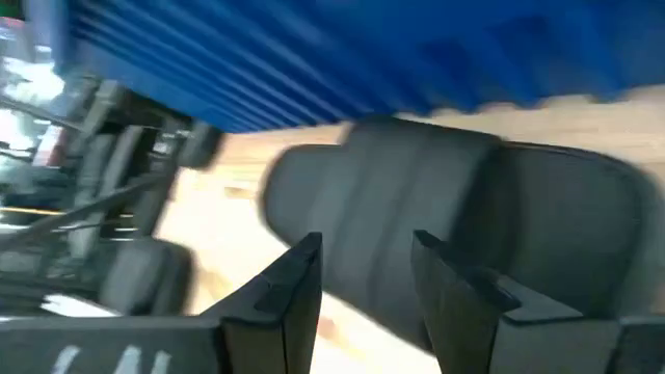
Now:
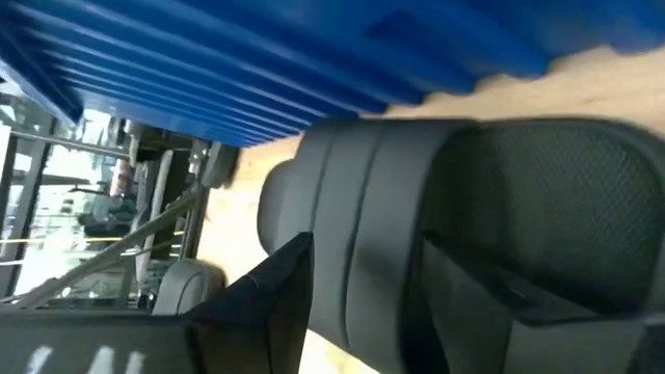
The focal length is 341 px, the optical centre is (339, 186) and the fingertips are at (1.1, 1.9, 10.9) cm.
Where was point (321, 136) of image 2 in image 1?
[366, 131]
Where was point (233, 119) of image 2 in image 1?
[237, 102]
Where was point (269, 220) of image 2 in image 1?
[279, 206]
